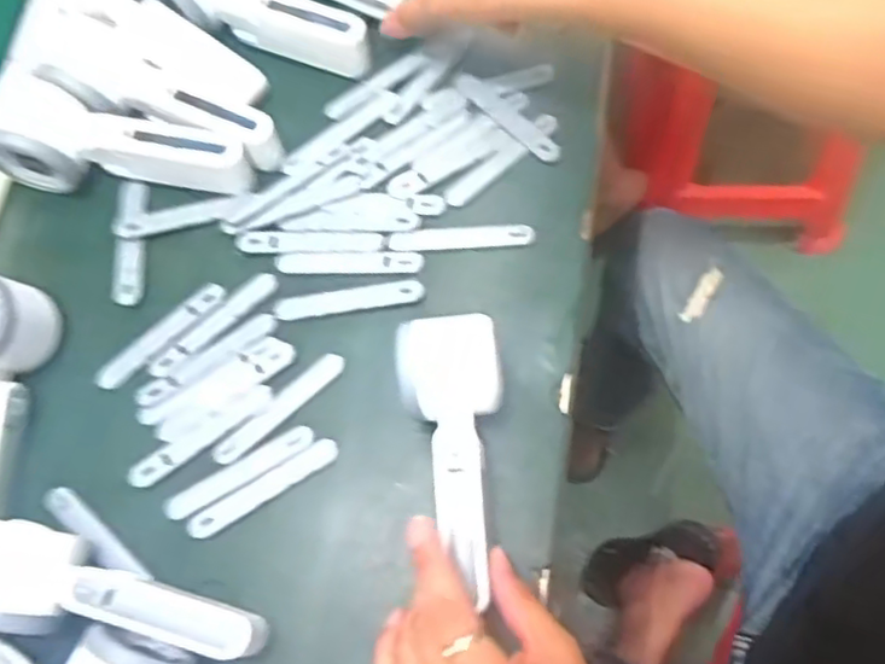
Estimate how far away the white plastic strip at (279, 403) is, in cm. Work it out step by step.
Endpoints: (217, 463), (342, 356)
Physical size ≈ 10.2 cm
Size in the image = √((342 - 217)² + (463 - 356)²) = 165 px
Focal length ≈ 760 px
Distance from the camera = focal length × physical size / size in the image = 760 × 10.2 / 165 = 47.0 cm
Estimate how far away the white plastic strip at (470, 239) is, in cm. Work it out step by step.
Endpoints: (388, 241), (535, 235)
Physical size ≈ 9.6 cm
Size in the image = √((535 - 388)² + (241 - 235)²) = 147 px
Distance from the camera = focal length × physical size / size in the image = 760 × 9.6 / 147 = 49.6 cm
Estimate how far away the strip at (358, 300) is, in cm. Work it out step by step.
Endpoints: (273, 312), (425, 289)
Physical size ≈ 9.9 cm
Size in the image = √((425 - 273)² + (312 - 289)²) = 154 px
Distance from the camera = focal length × physical size / size in the image = 760 × 9.9 / 154 = 48.9 cm
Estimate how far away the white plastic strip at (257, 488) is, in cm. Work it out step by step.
Endpoints: (189, 534), (337, 445)
Physical size ≈ 10.4 cm
Size in the image = √((337 - 189)² + (534 - 445)²) = 173 px
Distance from the camera = focal length × physical size / size in the image = 760 × 10.4 / 173 = 45.7 cm
